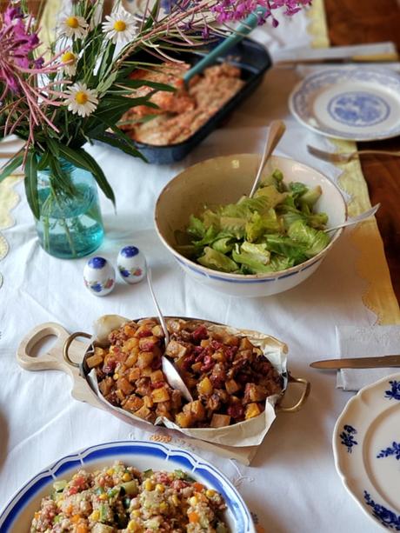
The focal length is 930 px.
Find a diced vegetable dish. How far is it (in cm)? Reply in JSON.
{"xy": [130, 503], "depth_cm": 106.8}
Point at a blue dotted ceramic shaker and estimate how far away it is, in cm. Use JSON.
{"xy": [99, 276], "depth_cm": 130.8}
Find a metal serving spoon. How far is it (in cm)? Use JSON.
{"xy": [165, 360], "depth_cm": 116.6}
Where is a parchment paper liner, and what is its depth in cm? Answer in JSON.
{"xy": [210, 435], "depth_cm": 111.1}
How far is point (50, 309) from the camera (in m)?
1.323
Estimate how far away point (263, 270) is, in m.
1.267
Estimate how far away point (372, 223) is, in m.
1.448
